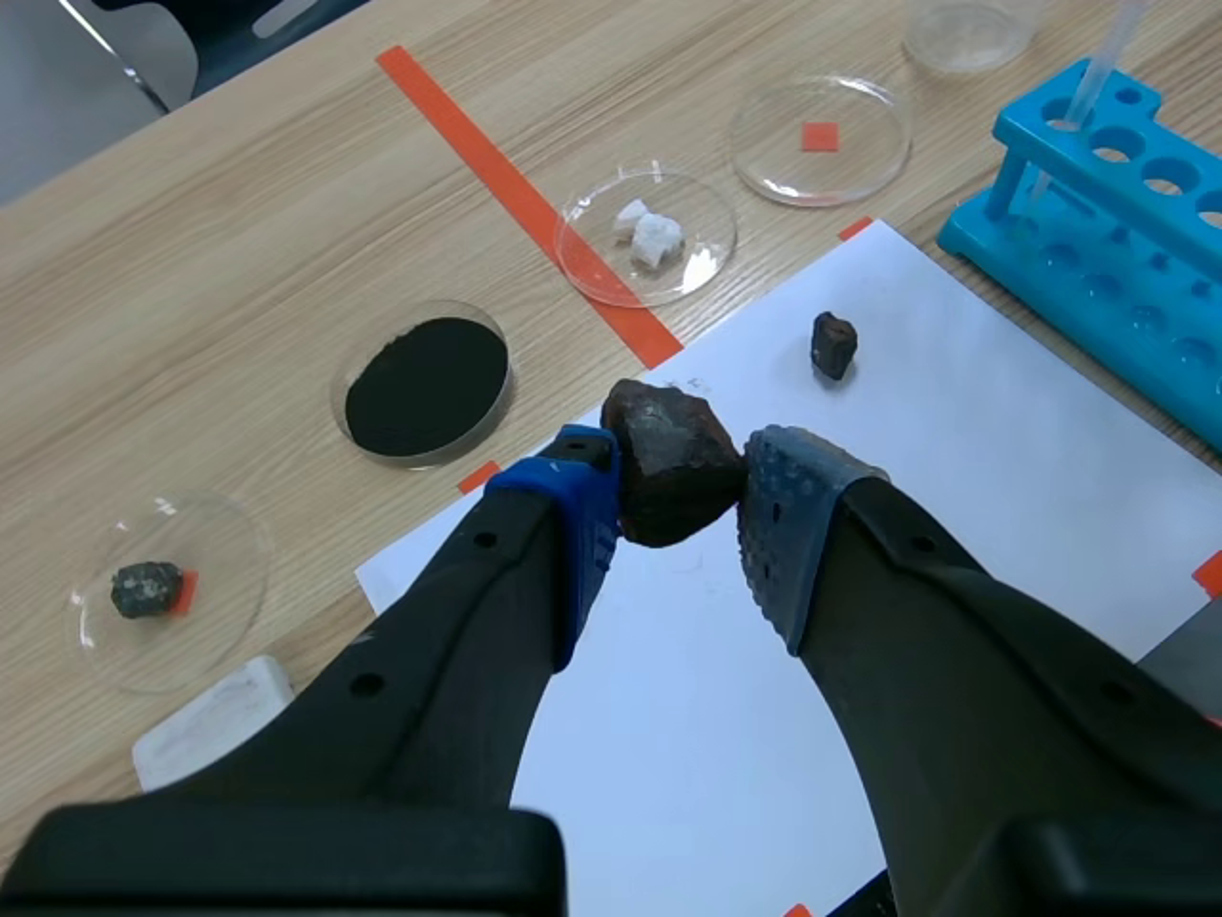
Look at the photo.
1. Along the viewing direction, how far away is the rough dark brown mineral near column 684, row 469?
Looking through the camera, the rough dark brown mineral near column 684, row 469 is about 13.7 cm away.
2. What's the rough dark brown mineral near column 684, row 469's width?
The real-world width of the rough dark brown mineral near column 684, row 469 is close to 2.1 cm.
